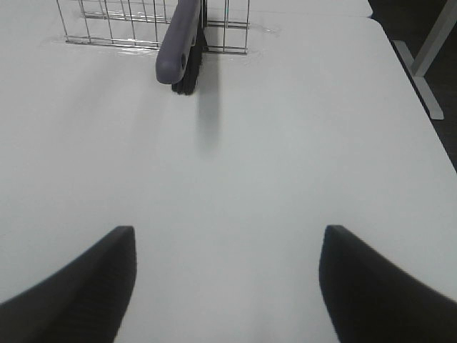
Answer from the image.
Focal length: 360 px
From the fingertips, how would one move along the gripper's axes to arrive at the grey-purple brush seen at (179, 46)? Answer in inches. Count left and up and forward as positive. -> 1.7, 1.9, 11.2
